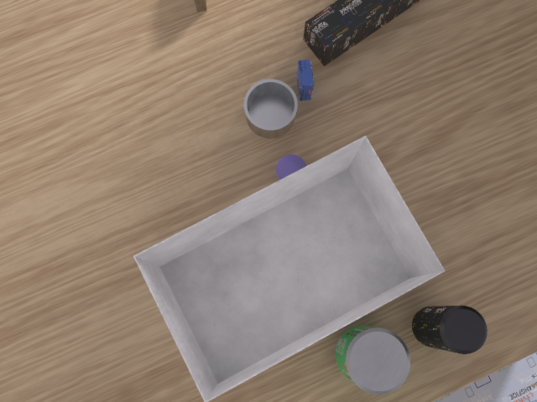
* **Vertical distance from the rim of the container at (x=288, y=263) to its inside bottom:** 14.8cm
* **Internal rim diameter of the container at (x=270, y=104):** 6.5cm
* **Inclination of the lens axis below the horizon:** 79 deg
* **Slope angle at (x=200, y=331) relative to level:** 0 deg
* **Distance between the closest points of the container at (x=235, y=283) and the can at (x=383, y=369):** 1.8cm
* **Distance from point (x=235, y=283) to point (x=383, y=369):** 22.9cm
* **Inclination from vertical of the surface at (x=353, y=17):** 90 deg
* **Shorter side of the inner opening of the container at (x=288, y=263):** 17.3cm
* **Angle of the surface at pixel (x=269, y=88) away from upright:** 2 deg
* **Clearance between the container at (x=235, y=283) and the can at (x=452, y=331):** 4.0cm
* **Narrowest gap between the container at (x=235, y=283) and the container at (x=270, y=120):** 8.3cm
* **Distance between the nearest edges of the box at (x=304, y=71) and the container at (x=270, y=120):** 1.0cm
